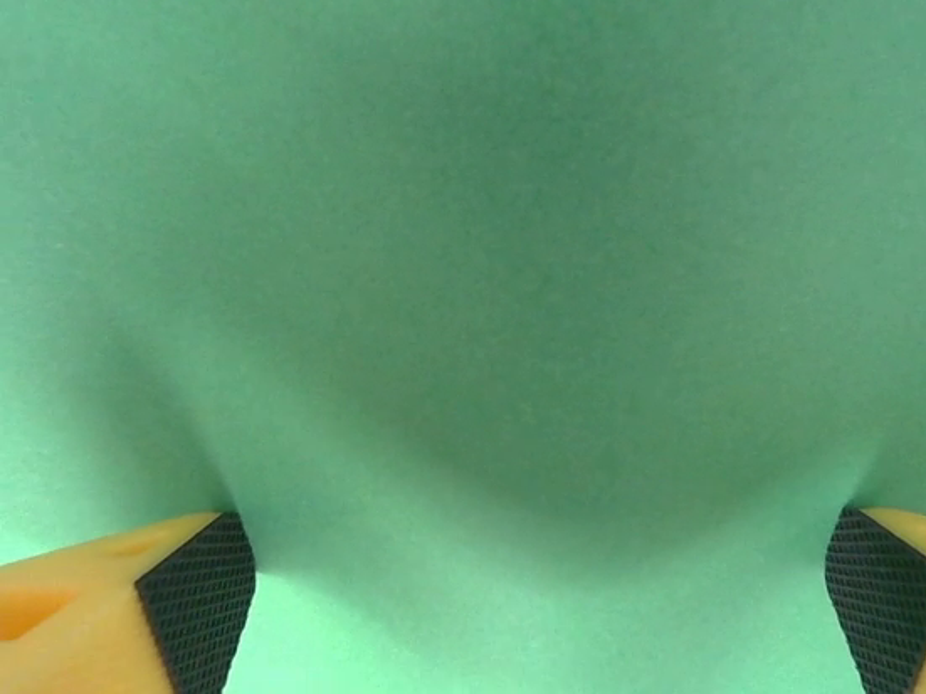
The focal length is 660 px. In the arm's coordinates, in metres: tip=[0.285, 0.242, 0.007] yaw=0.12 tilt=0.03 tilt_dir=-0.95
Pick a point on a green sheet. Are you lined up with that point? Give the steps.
Green sheet: pixel (531, 247)
Spot straight below the gripper: (540, 541)
Error right in the image ≈ 0.000 m
Error up in the image ≈ 0.047 m
Image right, in the arm's axes = (cos(yaw), sin(yaw)) = (cos(0.12), sin(0.12)) = (0.993, 0.120)
Image up, in the arm's axes = (-sin(yaw), cos(yaw)) = (-0.120, 0.993)
Move = error right · image right + error up · image up = 0.000 · (0.993, 0.120) + 0.047 · (-0.120, 0.993) = (-0.006, 0.047) m
Target = tip + move = (0.285, 0.242) + (-0.006, 0.047) = (0.279, 0.289) m
Distance to move = √((-0.006)² + 0.047²) = 0.047 m
Lined up (within 0.02 m)? 0.047 ≥ 0.02, so no
